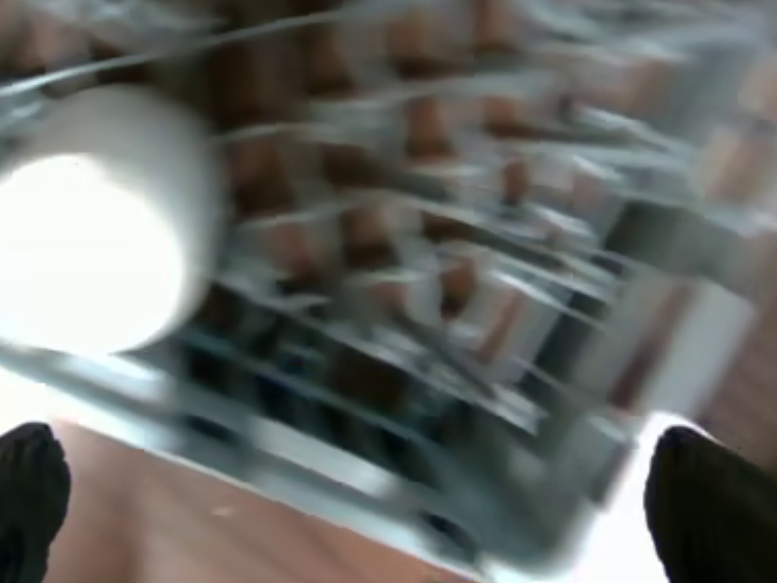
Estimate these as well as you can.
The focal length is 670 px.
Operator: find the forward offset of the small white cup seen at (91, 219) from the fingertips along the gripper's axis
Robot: Approximately 8.6 cm.
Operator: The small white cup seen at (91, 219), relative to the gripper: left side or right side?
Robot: From what I can see, left.
